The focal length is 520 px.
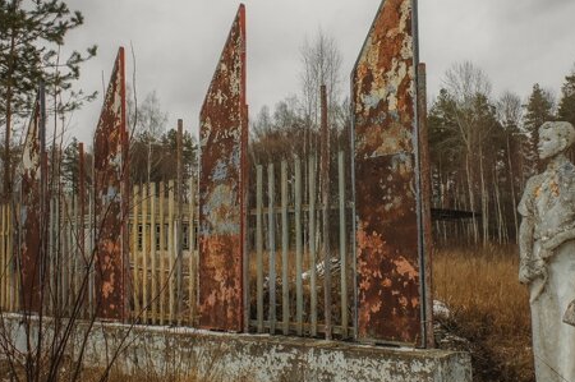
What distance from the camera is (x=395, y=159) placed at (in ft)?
12.8

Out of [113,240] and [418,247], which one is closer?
[418,247]

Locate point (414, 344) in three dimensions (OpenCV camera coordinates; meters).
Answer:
(0.92, 1.11, 3.66)

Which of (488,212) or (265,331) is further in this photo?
(488,212)

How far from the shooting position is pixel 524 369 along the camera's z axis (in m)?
4.27

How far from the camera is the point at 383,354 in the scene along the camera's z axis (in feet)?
12.0

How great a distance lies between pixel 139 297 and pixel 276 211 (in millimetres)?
2045

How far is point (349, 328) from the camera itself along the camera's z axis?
172 inches

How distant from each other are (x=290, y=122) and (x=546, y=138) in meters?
29.4

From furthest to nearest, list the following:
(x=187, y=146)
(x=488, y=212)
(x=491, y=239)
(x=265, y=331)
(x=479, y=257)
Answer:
(x=187, y=146) > (x=488, y=212) > (x=491, y=239) > (x=479, y=257) > (x=265, y=331)

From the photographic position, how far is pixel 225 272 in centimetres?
493

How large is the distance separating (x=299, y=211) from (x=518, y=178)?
24.7m

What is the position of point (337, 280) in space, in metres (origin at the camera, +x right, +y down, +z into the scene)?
(0.64, 1.10, 6.36)

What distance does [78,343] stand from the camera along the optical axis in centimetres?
578

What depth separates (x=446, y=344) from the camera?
5.02 metres

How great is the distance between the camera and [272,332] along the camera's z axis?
4.57 metres

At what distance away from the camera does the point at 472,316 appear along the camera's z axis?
243 inches

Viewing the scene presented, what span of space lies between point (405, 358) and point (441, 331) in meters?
2.15

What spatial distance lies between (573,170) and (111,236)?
4.69 m

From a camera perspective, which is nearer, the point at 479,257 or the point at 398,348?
the point at 398,348

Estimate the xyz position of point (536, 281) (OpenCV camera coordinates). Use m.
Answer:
(1.65, 0.60, 3.26)

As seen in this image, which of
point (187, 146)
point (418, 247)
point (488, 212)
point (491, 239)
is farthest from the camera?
point (187, 146)

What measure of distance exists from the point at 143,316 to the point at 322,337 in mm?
2102
